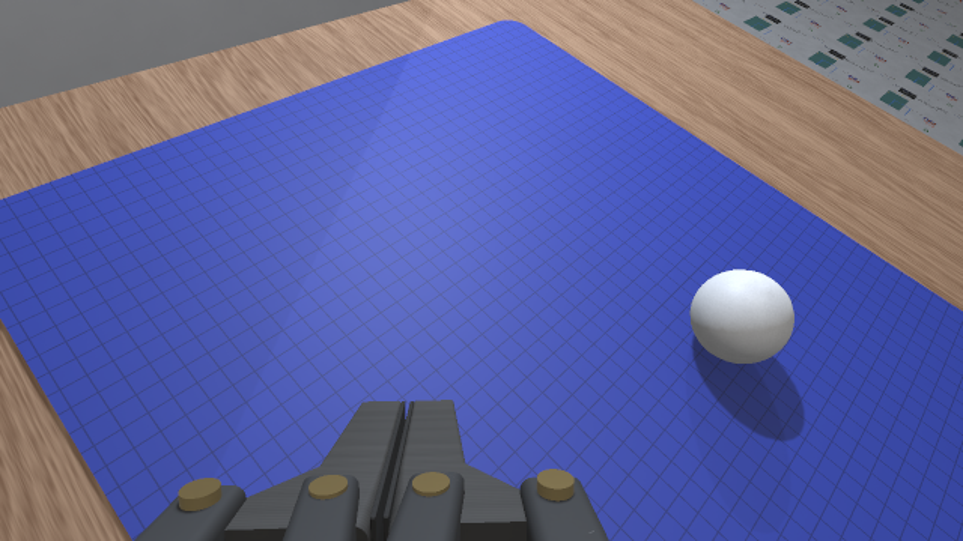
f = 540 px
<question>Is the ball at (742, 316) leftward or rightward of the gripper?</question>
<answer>right</answer>
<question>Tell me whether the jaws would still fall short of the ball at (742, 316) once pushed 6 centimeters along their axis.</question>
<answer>yes</answer>
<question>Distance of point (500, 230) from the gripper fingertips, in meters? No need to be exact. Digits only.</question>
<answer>0.19</answer>
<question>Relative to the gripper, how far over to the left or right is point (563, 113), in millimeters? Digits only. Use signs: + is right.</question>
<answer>78</answer>
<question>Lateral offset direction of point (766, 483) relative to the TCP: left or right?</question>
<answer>right</answer>
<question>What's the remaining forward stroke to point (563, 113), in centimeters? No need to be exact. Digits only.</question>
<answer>27</answer>
